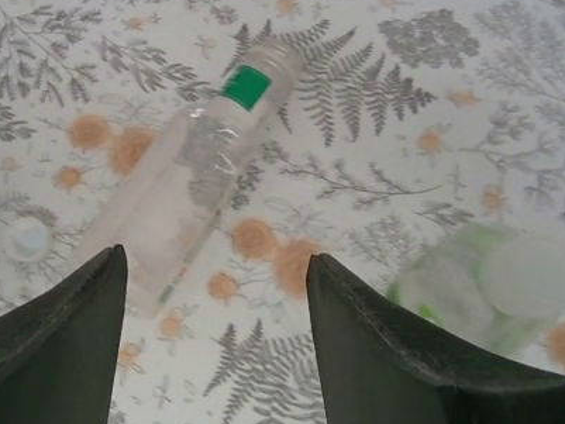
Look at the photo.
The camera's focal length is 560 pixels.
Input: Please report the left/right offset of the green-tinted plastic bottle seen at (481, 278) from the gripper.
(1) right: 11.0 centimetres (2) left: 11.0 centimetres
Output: 1
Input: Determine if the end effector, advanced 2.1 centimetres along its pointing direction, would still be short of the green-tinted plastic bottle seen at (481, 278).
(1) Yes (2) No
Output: 1
